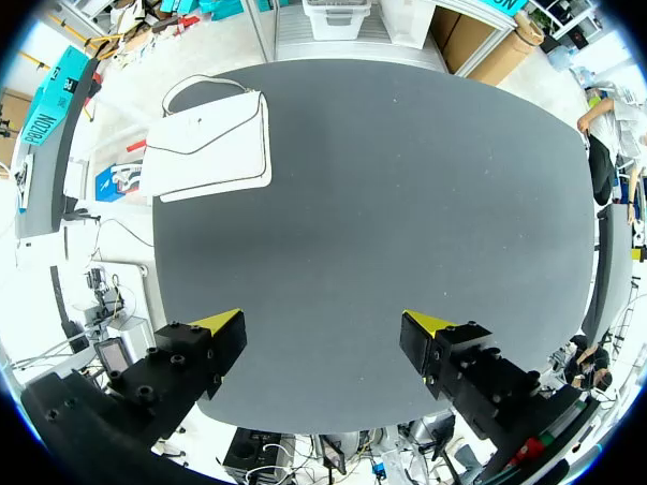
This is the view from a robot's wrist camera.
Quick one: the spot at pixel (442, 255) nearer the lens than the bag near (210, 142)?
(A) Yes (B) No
(B)
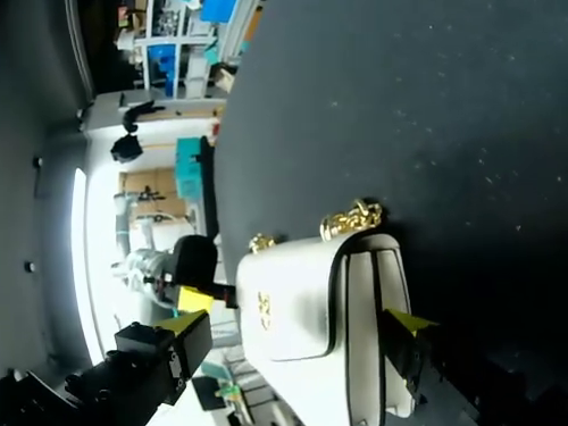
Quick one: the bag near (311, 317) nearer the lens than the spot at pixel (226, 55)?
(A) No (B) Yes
(B)
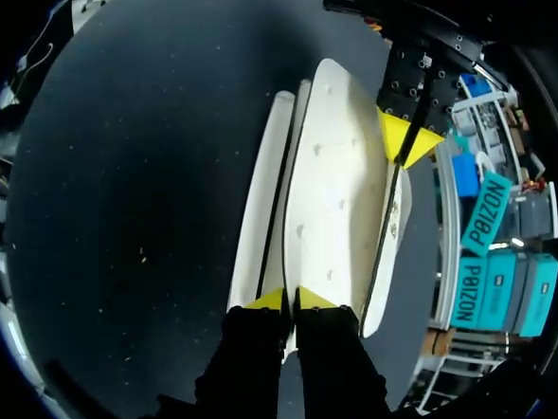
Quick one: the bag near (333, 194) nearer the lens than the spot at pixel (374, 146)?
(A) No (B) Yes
(B)
